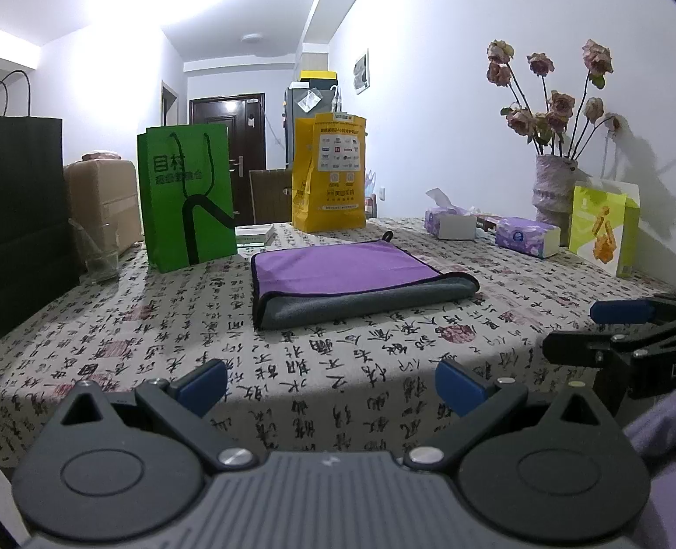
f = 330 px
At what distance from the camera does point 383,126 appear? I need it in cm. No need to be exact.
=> Close to 213 centimetres.
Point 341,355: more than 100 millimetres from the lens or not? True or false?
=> true
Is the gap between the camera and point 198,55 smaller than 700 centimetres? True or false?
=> true
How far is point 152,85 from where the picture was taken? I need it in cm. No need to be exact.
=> Somewhere near 258 centimetres.
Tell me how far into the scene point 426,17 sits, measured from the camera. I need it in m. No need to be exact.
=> The depth is 1.28 metres.
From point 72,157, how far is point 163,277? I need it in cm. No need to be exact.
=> It's about 265 centimetres.
